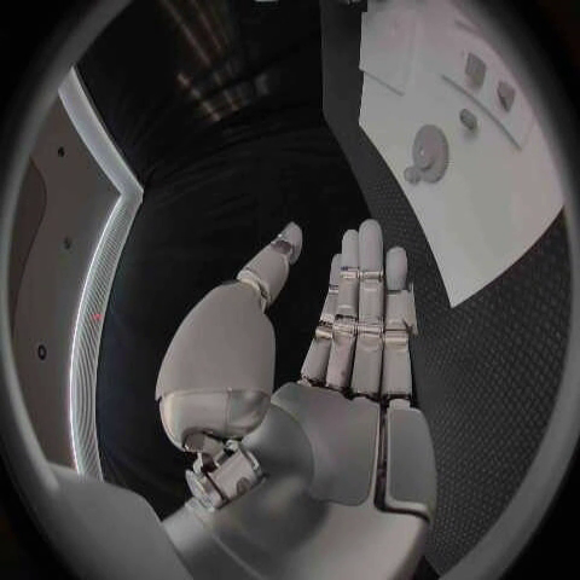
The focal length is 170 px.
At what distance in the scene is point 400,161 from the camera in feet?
0.667

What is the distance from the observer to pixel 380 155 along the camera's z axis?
0.261 metres

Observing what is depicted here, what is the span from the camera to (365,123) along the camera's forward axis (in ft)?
0.891

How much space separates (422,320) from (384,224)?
7.19 inches

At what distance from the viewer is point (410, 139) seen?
0.164m

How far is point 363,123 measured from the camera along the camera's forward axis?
0.282 metres

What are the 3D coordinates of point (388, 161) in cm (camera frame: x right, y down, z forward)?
(17.9, -19.0, 23.8)

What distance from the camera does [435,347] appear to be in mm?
193

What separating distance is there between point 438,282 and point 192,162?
1.095 m

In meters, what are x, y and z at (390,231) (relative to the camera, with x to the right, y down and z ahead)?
(0.205, -0.096, 0.296)

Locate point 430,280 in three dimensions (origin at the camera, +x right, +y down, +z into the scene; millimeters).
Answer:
(209, -10, 195)

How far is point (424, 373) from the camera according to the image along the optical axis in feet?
0.725

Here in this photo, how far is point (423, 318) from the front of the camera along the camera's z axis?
22.3 centimetres

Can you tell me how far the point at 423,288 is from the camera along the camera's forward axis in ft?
0.708
